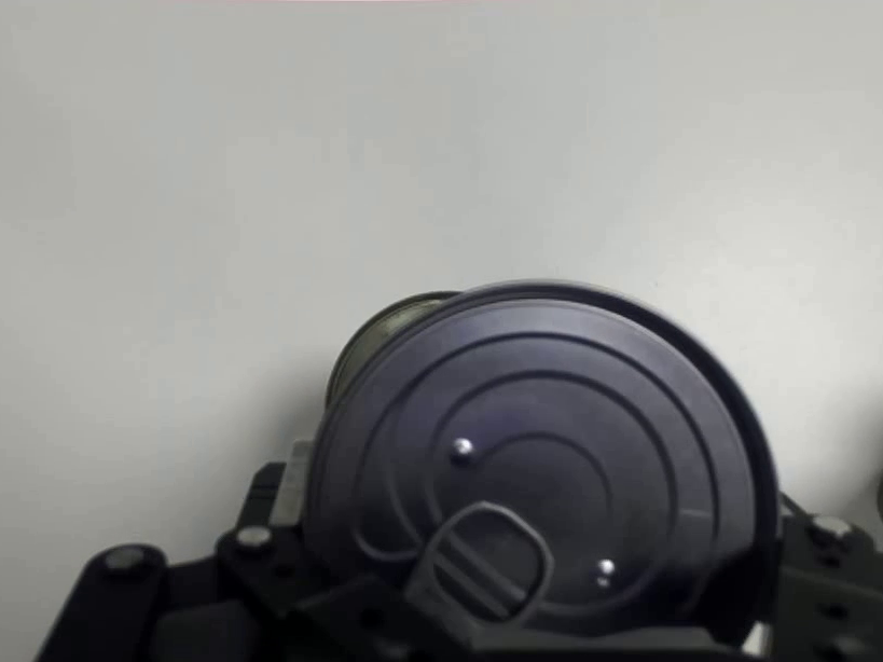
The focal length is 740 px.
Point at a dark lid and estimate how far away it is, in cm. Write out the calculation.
Position in the image: (543, 482)
Opposite edges: (310, 468), (768, 458)
Size in pixels = √((768 - 310)² + (468 - 458)²) = 458 px
Physical size ≈ 8.2 cm
Distance = focal length · physical size / size in pixels = 740 · 8.2 / 458 = 13.2 cm
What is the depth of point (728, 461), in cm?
13.2
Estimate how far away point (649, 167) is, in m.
0.327
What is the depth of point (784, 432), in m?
0.313
